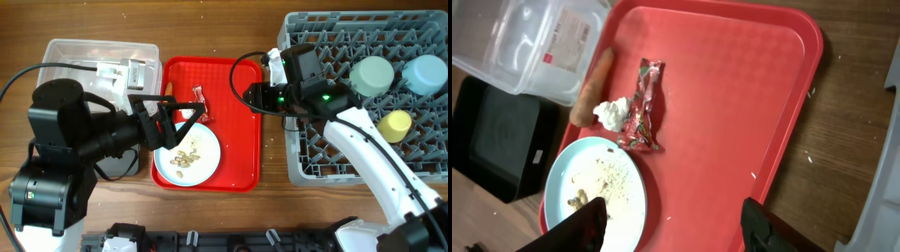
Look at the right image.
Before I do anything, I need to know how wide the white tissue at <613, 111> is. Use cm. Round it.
5

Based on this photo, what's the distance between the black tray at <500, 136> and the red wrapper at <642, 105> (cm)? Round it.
35

